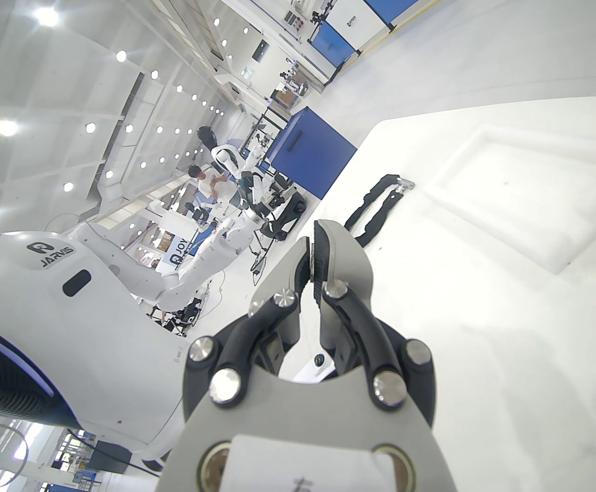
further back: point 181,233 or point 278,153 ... point 181,233
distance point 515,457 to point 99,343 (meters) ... 0.57
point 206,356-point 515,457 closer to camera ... point 206,356
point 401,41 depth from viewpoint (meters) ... 2.94
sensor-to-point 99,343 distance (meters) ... 0.35
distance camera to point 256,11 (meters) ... 4.39
